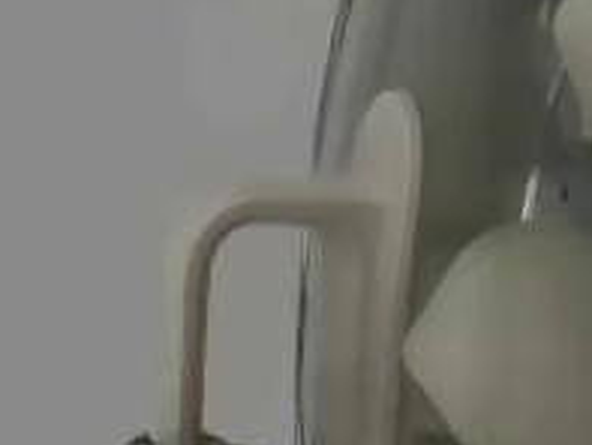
What is the direct line distance between point column 46, row 404 and point column 37, row 139, in centimetres?
12.7
I'm trying to figure out if point column 46, row 404 or point column 500, row 332 is closer to the camera. Which?
point column 500, row 332
What distance separates point column 25, row 88 from the camera, in centimetres?
42.7
Please tell me the depth of point column 52, row 37 as seen from the camera. [centimetres]
42.7
From where this photo was taken, how far away is point column 37, row 169, in centimetres?
43.6
